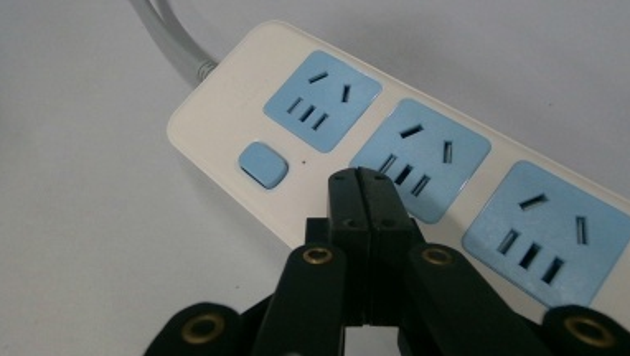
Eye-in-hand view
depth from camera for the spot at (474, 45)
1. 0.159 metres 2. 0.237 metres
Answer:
1
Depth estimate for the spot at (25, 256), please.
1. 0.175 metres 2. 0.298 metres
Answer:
1
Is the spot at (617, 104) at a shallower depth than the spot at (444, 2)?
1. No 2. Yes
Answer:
2
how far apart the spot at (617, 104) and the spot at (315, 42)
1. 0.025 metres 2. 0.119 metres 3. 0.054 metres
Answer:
2
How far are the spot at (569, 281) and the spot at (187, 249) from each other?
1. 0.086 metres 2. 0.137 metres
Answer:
2
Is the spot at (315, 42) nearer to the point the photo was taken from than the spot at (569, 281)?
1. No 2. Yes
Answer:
1
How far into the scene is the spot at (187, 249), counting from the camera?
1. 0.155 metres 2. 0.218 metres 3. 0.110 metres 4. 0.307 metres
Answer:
1
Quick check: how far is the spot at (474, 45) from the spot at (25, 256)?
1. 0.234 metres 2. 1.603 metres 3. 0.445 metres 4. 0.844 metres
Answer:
1
